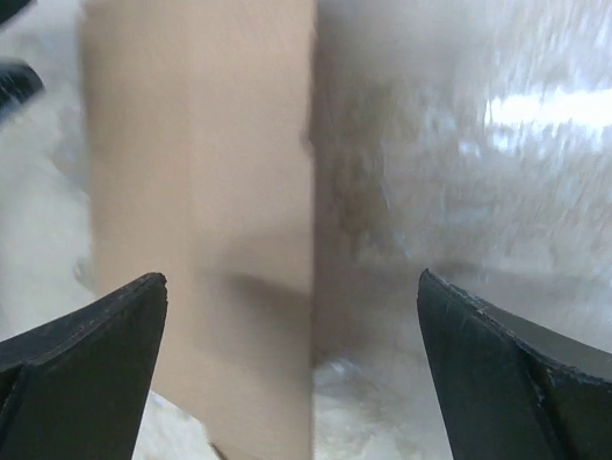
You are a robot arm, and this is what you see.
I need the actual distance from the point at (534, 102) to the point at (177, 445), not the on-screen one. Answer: ~27.7 cm
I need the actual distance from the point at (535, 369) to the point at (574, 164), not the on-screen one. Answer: ~11.4 cm
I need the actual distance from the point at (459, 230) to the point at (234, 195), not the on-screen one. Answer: ~9.3 cm
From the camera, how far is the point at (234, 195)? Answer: ~15.8 cm
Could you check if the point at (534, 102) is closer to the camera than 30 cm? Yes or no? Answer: yes
